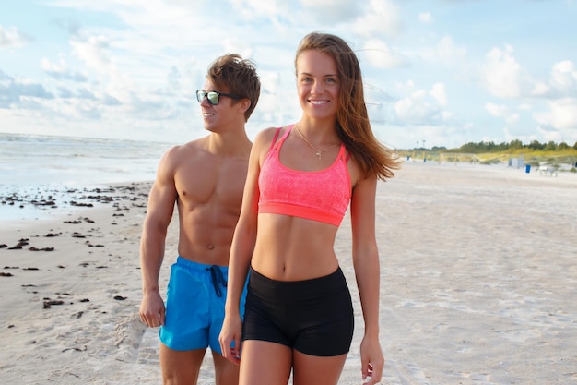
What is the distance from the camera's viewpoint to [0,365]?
511cm

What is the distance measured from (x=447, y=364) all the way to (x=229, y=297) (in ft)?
11.6

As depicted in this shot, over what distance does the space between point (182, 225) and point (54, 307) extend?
3.98 meters

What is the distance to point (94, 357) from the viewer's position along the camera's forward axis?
5312 millimetres

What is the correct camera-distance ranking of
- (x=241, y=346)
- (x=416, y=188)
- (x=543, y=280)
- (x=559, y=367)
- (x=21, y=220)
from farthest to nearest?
(x=416, y=188), (x=21, y=220), (x=543, y=280), (x=559, y=367), (x=241, y=346)

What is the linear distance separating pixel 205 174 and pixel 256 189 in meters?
0.72

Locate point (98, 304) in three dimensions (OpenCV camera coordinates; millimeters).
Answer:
(-2195, 1286, 6918)

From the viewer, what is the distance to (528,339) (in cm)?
641

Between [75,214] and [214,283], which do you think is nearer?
[214,283]

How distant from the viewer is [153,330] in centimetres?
624

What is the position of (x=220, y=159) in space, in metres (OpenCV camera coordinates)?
(-0.40, -0.20, 3.55)

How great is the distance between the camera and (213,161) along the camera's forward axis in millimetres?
3516

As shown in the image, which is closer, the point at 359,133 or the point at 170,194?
the point at 359,133

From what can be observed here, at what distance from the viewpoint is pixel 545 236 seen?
548 inches

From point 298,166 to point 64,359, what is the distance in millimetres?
3583

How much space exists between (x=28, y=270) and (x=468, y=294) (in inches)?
242

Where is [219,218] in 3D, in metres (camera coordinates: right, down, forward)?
(-0.39, 0.15, 3.40)

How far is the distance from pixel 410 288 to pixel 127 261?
14.4 ft

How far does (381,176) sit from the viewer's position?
2883 mm

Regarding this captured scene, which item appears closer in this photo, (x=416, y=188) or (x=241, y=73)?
(x=241, y=73)

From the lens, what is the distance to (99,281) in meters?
8.11

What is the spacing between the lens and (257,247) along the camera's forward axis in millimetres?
2740

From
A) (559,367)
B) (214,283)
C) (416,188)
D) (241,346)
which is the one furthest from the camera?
(416,188)
